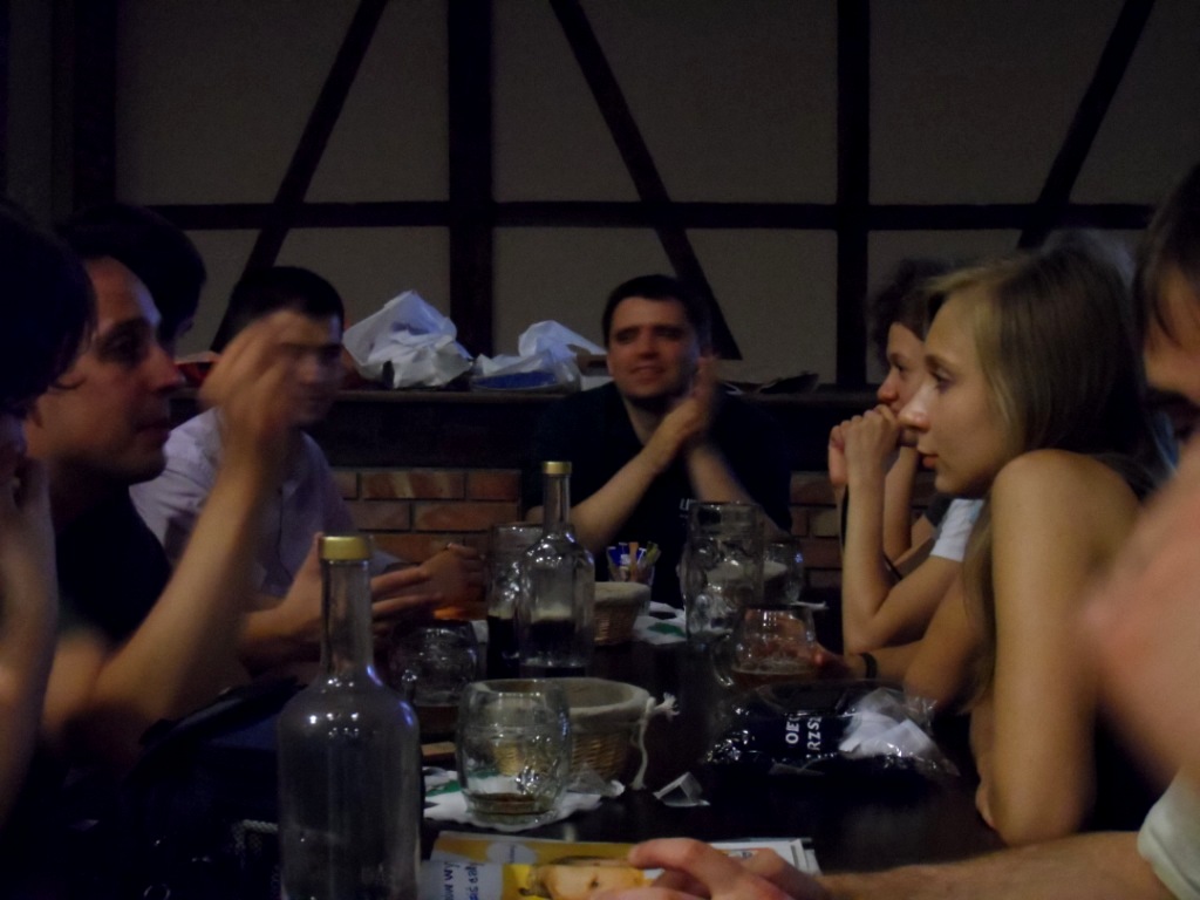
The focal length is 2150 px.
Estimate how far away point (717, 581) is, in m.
2.889
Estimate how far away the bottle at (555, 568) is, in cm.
258.2
